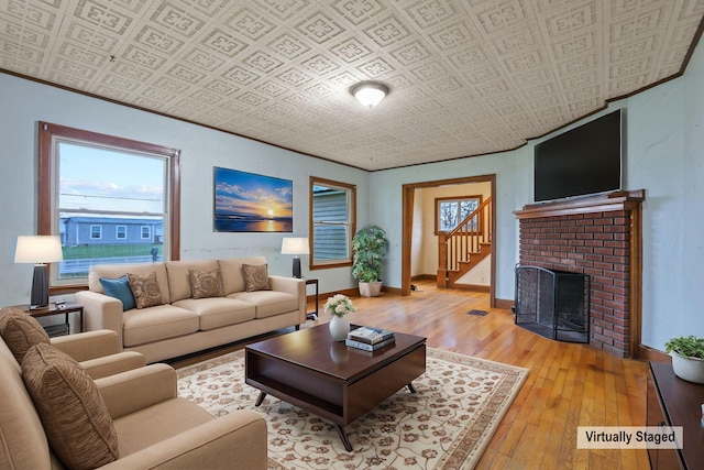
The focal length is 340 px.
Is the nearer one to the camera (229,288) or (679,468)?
(679,468)

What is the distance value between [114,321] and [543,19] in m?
3.80

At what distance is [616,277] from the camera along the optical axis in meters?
3.47

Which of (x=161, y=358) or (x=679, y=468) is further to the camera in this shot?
(x=161, y=358)

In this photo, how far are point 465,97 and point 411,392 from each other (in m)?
2.80

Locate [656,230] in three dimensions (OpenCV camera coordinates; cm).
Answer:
(284, -4, 320)

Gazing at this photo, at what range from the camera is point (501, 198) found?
18.5 feet

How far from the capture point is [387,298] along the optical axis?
6457 millimetres

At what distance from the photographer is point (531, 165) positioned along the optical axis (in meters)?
5.00

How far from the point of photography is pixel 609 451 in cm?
193

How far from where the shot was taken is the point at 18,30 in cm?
240

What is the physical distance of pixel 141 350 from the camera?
2.86 meters

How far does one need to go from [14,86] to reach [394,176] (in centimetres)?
549

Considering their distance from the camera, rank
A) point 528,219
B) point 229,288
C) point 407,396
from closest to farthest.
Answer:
point 407,396
point 229,288
point 528,219

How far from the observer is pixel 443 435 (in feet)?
6.77

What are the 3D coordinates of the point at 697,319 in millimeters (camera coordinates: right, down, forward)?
(2641, 647, 2621)

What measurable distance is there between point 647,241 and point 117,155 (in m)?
5.50

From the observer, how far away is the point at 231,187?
471 centimetres

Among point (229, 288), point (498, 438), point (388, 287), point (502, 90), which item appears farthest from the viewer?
point (388, 287)

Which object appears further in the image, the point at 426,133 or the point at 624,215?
the point at 426,133

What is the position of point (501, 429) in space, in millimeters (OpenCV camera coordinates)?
(928, 1212, 2137)

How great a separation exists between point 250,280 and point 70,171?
2.10m

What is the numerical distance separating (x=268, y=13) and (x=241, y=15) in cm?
19
